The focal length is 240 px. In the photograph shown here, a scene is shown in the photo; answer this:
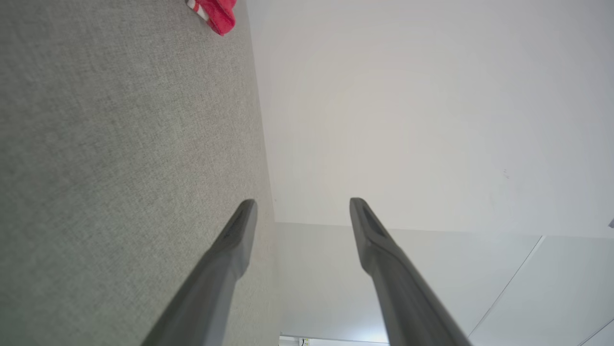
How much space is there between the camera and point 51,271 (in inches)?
3.86

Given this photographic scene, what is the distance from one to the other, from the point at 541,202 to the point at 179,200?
33.55 inches

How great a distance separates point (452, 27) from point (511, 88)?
0.184 meters

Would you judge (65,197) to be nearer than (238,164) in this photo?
Yes

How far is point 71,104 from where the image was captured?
0.102 metres

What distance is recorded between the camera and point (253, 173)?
0.321 metres

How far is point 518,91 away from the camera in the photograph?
47.8 centimetres

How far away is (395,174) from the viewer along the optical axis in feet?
2.131

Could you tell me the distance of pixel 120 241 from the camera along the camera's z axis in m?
0.130

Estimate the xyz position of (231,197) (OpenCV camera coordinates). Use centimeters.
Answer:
(-7.8, 3.3, 25.3)

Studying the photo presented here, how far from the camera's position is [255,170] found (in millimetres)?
330

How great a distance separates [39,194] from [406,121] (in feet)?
2.000

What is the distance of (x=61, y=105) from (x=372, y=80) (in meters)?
0.541

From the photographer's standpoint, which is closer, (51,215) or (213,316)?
(213,316)

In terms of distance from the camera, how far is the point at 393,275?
0.065m

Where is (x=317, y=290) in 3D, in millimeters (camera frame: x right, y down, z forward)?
(60, 564, 1061)
